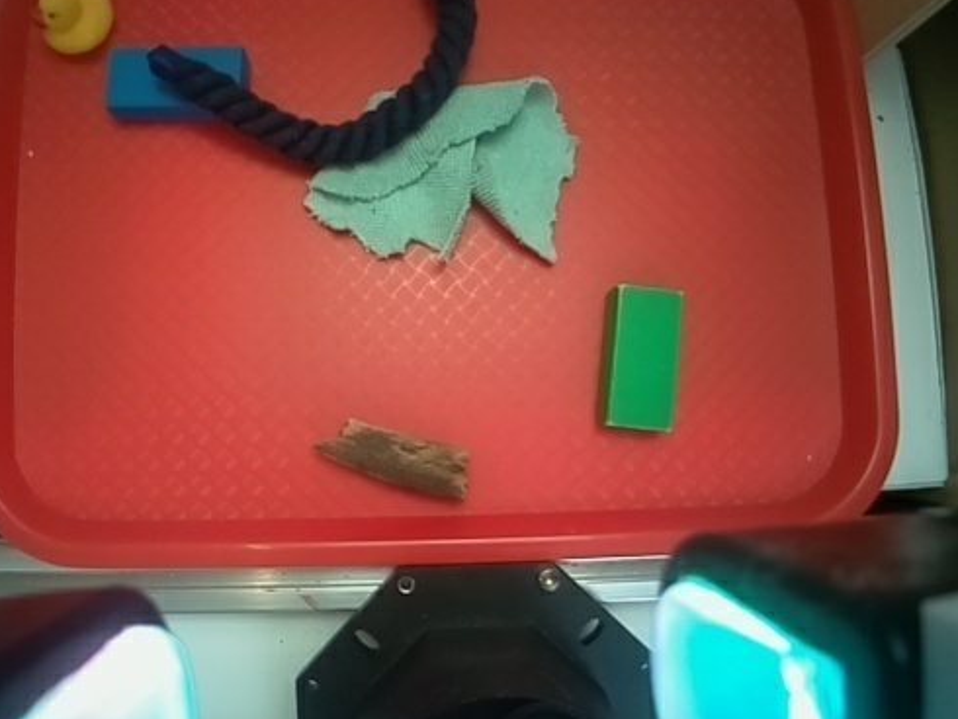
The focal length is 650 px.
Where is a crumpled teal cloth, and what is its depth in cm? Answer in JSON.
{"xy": [452, 167], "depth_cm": 28.2}
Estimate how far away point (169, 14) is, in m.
0.29
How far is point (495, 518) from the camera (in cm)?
27.8
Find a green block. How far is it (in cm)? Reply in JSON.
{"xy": [642, 356], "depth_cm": 27.9}
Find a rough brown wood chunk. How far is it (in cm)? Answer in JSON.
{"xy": [399, 458], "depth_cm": 27.1}
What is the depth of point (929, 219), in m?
0.30
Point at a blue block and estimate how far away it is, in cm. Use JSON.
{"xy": [133, 92], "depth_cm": 27.7}
